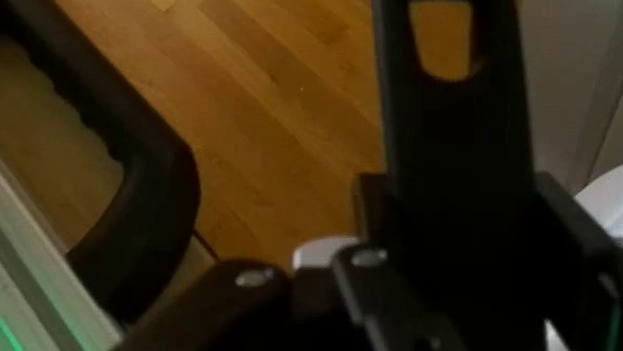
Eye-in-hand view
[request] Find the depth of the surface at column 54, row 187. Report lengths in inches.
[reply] About 15.8 in
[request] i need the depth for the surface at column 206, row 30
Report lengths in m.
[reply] About 1.539 m
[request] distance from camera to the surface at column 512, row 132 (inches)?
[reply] About 5.9 in
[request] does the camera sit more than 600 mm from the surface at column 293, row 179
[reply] Yes
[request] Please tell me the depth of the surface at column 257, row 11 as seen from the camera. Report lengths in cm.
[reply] About 153.8 cm
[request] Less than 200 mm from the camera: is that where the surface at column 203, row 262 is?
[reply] No
